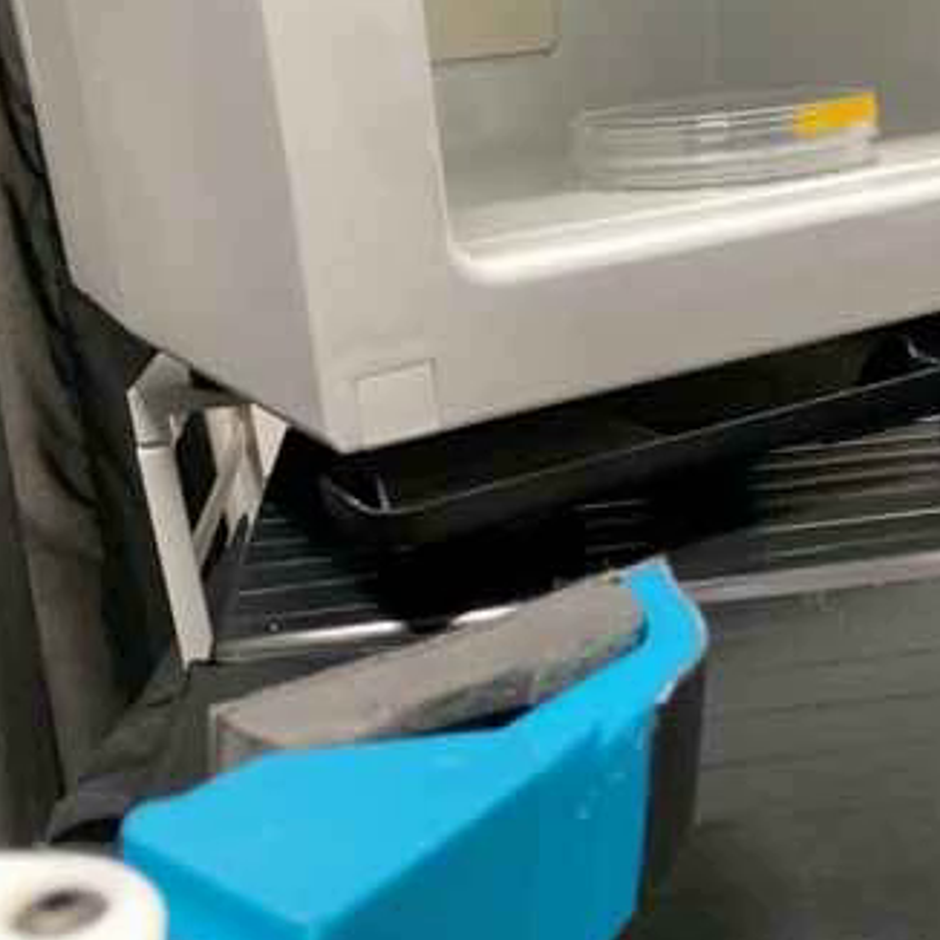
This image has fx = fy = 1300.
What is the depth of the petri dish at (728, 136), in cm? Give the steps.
Real size ≈ 9.7 cm
Edges: (574, 151), (876, 131)
Size in pixels = √((876 - 574)² + (151 - 131)²) = 303 px
Depth = focal length · real size / size in pixels = 1300 · 9.7 / 303 = 41.6 cm
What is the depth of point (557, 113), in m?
0.61
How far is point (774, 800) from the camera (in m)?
0.22
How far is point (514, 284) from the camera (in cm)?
29.9
